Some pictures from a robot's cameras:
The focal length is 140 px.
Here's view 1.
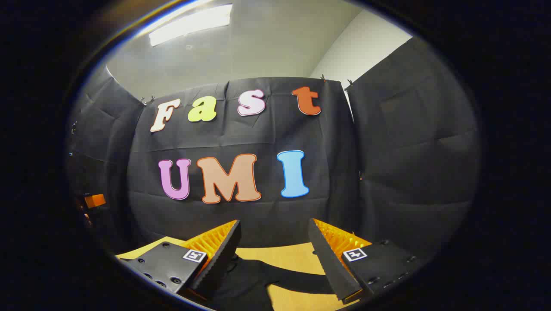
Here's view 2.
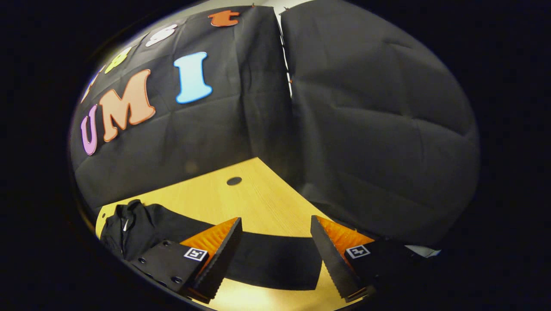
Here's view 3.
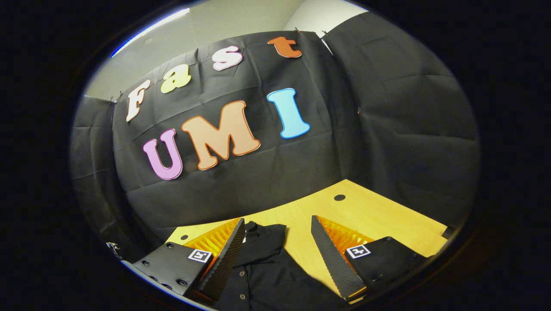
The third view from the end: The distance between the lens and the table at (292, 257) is 59 centimeters.
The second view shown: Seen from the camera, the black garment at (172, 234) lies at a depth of 24 centimeters.
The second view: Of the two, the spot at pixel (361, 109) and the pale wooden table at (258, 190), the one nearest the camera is the pale wooden table at (258, 190).
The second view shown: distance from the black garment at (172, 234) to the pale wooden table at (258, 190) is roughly 27 centimeters
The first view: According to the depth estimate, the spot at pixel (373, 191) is 77 centimeters from the camera.
